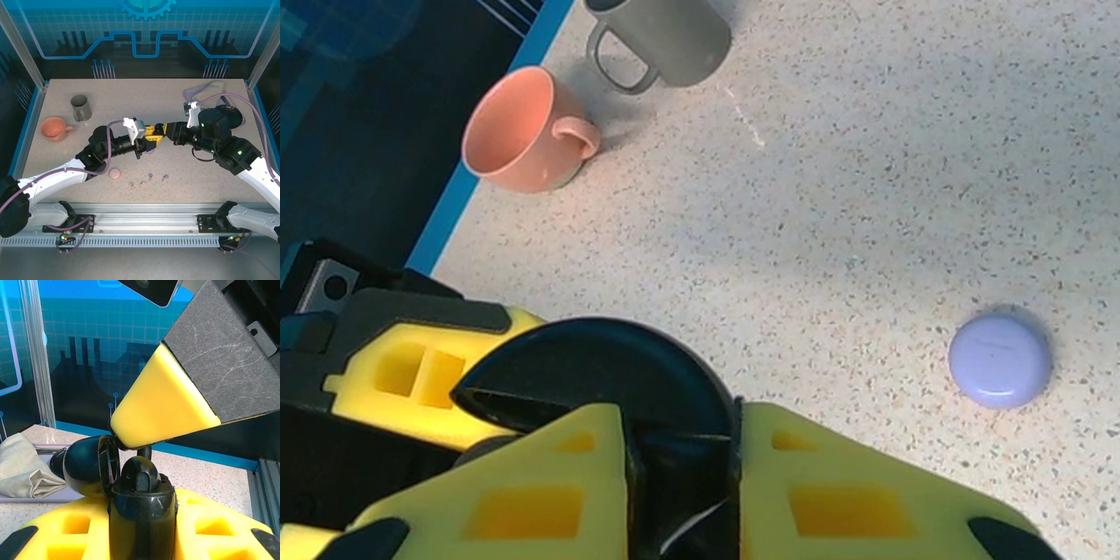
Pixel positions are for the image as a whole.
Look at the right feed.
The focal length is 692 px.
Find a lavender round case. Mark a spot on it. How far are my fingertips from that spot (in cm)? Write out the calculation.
Where the fingertips would meet: pixel (683, 445), depth: about 9.3 cm
Lavender round case: pixel (1003, 359), depth: about 35.4 cm
Forward = object depth - fingertip depth = 35.4 - 9.3 = 26.1 cm
Right of the fingertips: about 16.9 cm
Down from the fingertips: about 5.4 cm
Straight-line distance = sqrt(forward^2 + right^2 + down^2) = sqrt(26.1^2 + 16.9^2 + 5.4^2) = 31.6 cm
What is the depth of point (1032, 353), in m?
0.348
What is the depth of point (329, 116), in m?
0.715
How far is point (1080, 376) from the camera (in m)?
0.348
